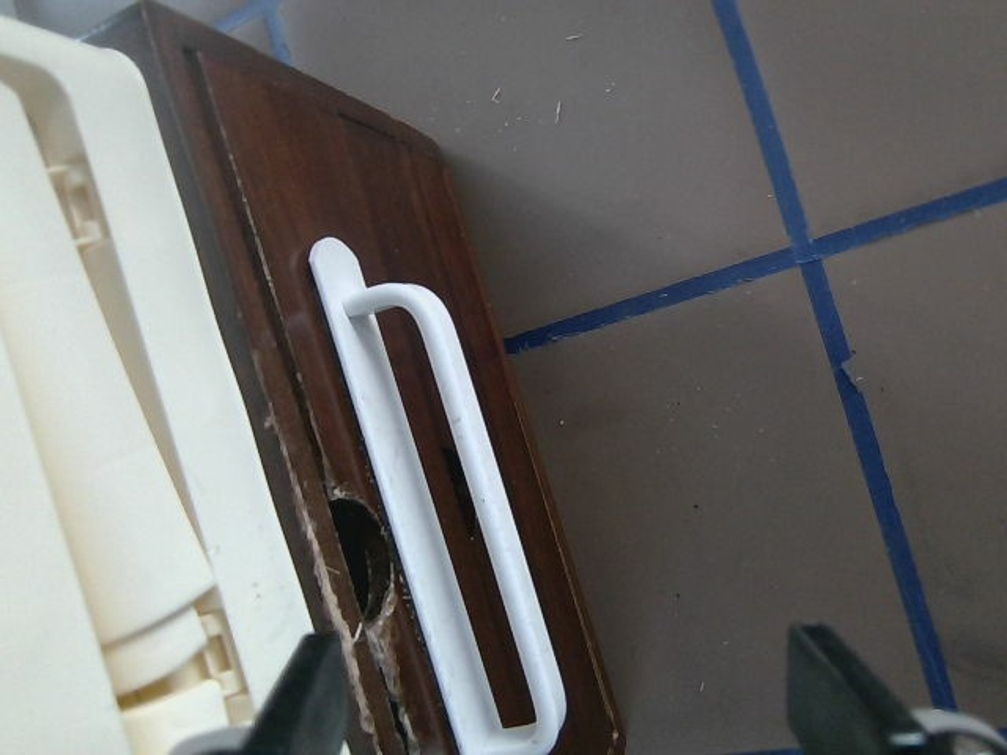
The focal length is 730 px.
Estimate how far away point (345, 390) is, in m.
0.235
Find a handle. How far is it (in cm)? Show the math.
Position in the image: (351, 305)
Edges: (387, 510), (500, 476)
Apparent size = √((500 - 387)² + (510 - 476)²) = 118 px
Real size ≈ 3.8 cm
Distance from the camera = focal length × real size / apparent size = 730 × 3.8 / 118 = 23.5 cm
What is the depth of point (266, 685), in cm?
17.9
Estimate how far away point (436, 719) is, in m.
0.230
